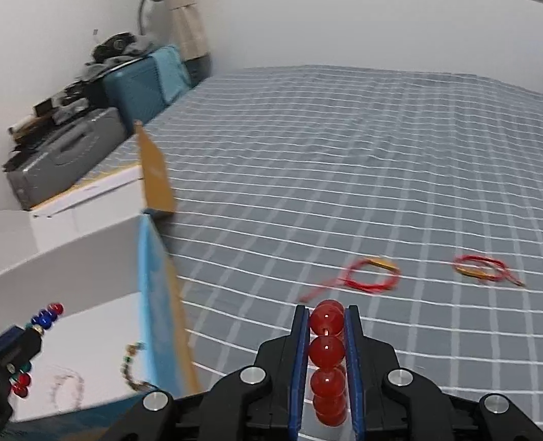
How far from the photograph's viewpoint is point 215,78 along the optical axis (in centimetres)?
125.7

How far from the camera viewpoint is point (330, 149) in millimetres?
702

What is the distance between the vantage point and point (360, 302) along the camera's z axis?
35.6 cm

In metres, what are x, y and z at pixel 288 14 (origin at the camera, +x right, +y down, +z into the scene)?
(0.030, -0.812, 1.047)

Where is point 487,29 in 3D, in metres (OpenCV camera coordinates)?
(0.704, -0.695, 0.751)

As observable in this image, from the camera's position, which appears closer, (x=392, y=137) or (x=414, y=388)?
(x=414, y=388)

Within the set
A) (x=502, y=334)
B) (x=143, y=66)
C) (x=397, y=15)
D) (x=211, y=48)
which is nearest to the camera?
(x=502, y=334)

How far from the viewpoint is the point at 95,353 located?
0.357 metres

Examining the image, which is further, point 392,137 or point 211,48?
point 211,48

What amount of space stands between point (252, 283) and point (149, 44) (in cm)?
115.7

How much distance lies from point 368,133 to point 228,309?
573mm

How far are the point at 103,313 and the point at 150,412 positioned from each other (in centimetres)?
42.6

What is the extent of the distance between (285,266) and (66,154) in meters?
0.866

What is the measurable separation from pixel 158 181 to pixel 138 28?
3.901 ft

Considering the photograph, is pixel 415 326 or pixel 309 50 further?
pixel 309 50

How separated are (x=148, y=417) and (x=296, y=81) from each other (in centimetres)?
114.5

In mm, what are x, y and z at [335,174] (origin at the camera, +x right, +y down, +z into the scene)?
(126, -92, 611)

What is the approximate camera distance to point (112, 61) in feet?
3.296

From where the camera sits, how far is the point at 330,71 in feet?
3.518

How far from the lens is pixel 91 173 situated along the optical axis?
2.861 feet

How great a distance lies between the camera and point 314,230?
48.2 cm

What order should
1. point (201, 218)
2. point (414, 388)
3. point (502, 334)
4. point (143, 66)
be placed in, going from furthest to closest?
point (143, 66), point (201, 218), point (502, 334), point (414, 388)

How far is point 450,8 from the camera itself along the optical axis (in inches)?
30.55
